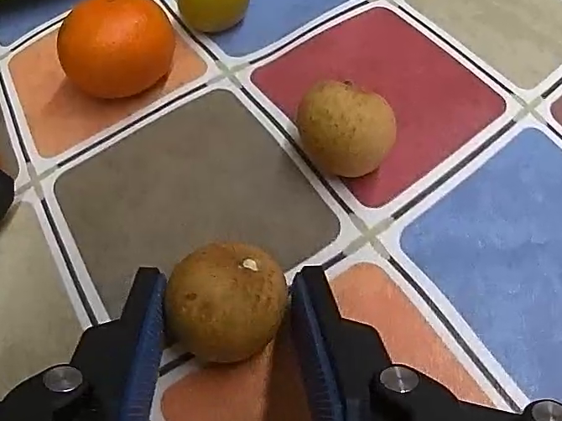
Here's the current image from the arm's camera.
**Question:** If this photo were cut into a left photo and a right photo, which one, right or left, would the orange located at x=117, y=44 mostly be missing from? Answer in JSON.
**Answer:** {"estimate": "right"}

**Question:** If you reflected this image in a mirror held along its side edge, would the reflection show the orange located at x=117, y=44 to the left or right of the round tan-brown rough-skinned fruit located at x=228, y=293? Answer in JSON.
**Answer:** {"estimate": "right"}

